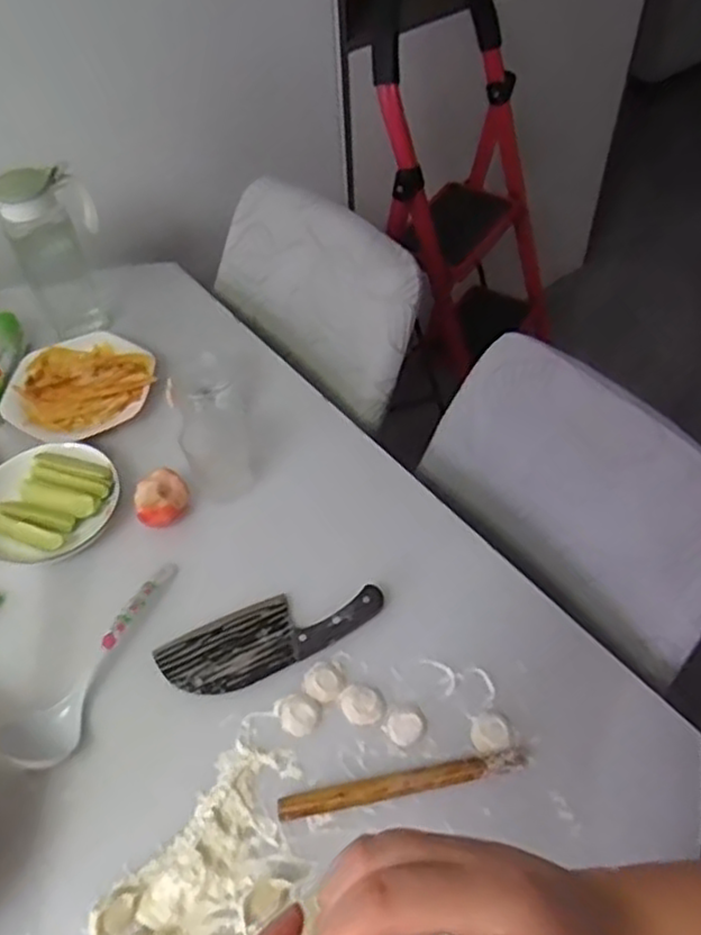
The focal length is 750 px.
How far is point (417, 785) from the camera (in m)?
0.68
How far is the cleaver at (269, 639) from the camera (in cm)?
79.8
